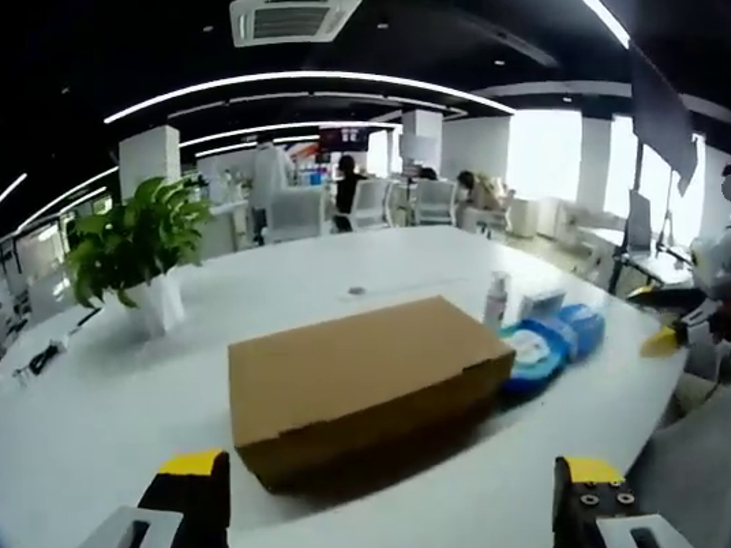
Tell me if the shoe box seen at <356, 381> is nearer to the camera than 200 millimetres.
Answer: No.
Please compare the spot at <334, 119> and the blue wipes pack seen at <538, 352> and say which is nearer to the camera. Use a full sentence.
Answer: Between the spot at <334, 119> and the blue wipes pack seen at <538, 352>, the one closer to the camera is the blue wipes pack seen at <538, 352>.
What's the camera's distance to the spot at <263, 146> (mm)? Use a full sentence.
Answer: The spot at <263, 146> has a depth from the camera of 2506 millimetres.
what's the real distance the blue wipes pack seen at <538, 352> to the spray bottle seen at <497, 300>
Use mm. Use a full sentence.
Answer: The Euclidean distance from the blue wipes pack seen at <538, 352> to the spray bottle seen at <497, 300> measures 106 millimetres.
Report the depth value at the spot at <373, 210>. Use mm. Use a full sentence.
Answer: Relative to the camera, the spot at <373, 210> sits at a depth of 2810 millimetres.
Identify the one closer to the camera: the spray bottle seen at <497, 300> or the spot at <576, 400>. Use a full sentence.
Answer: The nearer to the camera, of the spray bottle seen at <497, 300> and the spot at <576, 400>, is the spot at <576, 400>.
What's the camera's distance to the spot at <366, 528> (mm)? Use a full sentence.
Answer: The range from the camera to the spot at <366, 528> is 183 millimetres.
